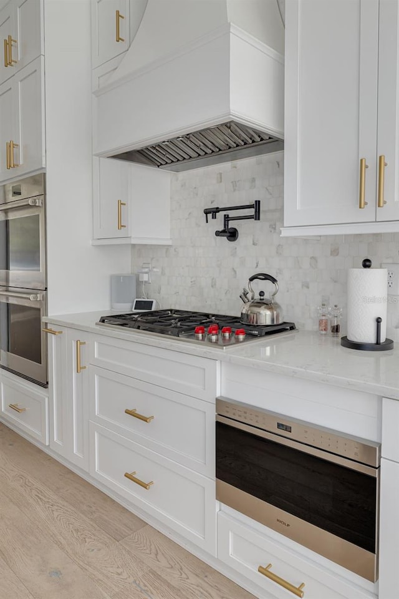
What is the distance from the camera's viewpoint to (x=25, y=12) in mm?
2760

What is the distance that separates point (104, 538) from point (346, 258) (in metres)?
1.66

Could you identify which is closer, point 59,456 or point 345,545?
point 345,545

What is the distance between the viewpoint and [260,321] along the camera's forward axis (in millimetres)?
2076

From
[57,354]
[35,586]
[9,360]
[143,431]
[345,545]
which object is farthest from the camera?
[9,360]

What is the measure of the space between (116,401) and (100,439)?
287mm

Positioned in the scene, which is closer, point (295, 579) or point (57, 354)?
point (295, 579)

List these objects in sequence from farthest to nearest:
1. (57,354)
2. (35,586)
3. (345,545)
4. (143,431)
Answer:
1. (57,354)
2. (143,431)
3. (35,586)
4. (345,545)

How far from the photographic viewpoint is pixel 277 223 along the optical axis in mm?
2279

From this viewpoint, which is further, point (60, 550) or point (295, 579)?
point (60, 550)

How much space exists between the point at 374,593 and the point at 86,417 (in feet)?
5.33

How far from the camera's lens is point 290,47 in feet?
5.90

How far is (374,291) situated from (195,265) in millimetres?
1241

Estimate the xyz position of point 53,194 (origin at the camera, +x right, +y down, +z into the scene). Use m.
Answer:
(-0.87, -0.62, 2.72)

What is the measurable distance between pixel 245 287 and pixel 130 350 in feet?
2.36

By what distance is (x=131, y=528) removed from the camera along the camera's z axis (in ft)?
7.01

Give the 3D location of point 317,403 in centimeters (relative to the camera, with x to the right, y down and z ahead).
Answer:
(37, 33, 144)

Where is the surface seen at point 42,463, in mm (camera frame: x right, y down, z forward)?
(-968, 1014, 2818)

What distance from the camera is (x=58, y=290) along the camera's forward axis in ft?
9.14

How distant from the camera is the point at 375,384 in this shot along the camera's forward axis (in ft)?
4.16

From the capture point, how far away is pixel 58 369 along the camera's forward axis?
269 centimetres

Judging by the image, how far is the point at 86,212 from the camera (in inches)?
114

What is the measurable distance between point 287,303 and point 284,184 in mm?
660
